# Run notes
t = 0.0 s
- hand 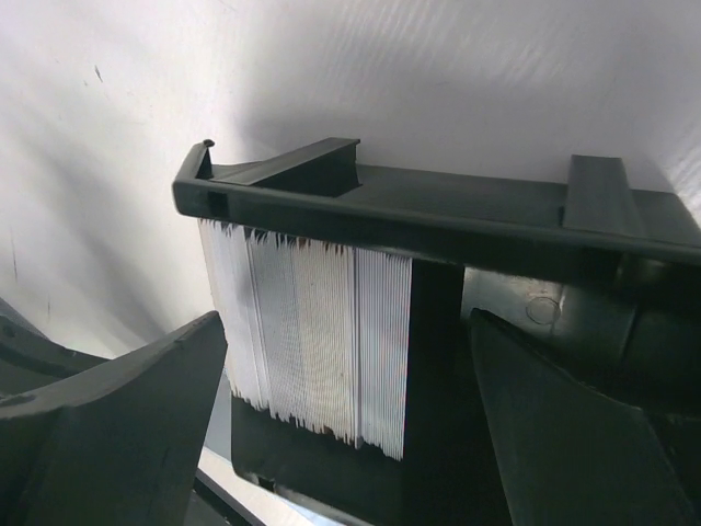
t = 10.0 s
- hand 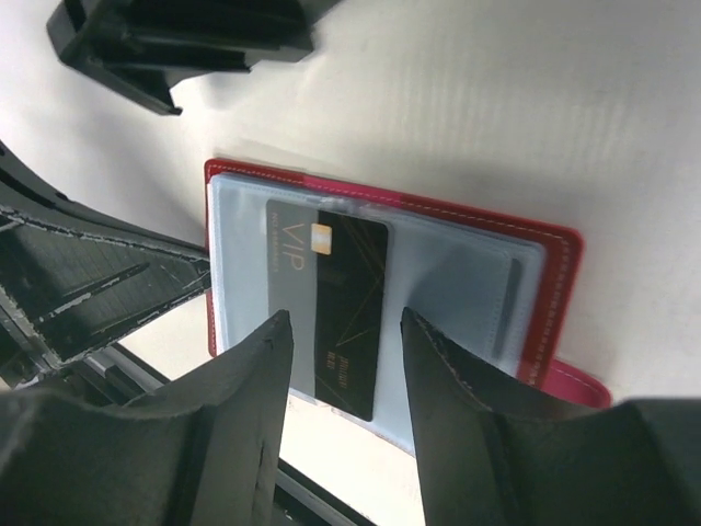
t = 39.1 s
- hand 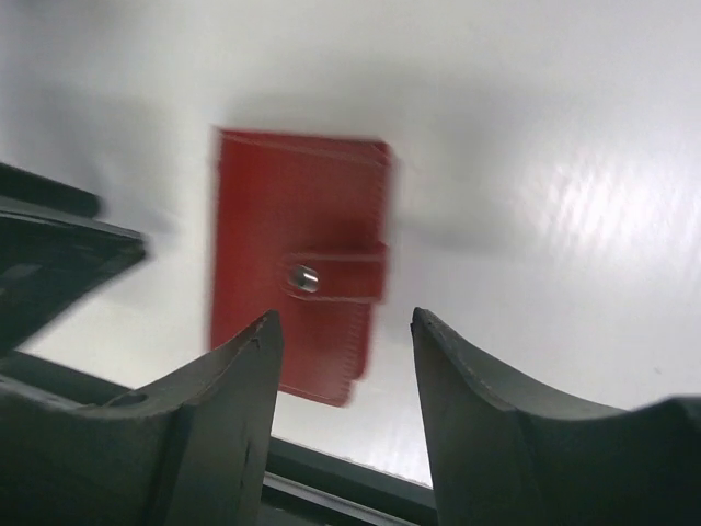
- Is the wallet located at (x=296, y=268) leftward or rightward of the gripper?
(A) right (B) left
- B
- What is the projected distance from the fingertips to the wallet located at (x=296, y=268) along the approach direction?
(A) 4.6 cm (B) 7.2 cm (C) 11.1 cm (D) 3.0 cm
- D
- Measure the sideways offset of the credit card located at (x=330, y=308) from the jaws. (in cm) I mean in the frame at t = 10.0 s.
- left: 0.9 cm
